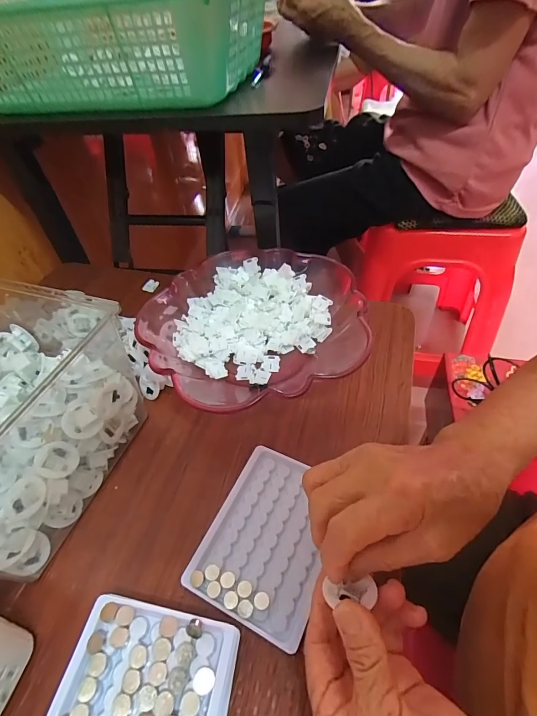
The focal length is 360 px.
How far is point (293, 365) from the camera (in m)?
0.399
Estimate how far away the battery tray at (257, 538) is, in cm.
30.4
